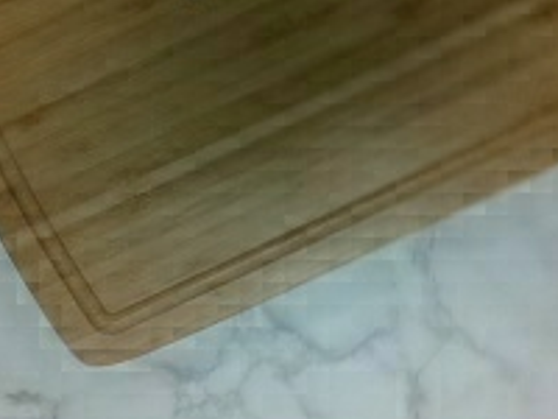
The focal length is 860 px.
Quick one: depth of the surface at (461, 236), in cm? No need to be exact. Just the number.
42
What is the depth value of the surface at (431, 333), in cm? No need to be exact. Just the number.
42
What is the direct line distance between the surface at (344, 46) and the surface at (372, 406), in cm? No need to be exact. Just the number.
17
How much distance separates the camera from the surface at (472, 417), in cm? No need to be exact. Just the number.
41
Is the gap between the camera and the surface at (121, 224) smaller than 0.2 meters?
No
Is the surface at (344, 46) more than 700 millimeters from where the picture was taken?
No
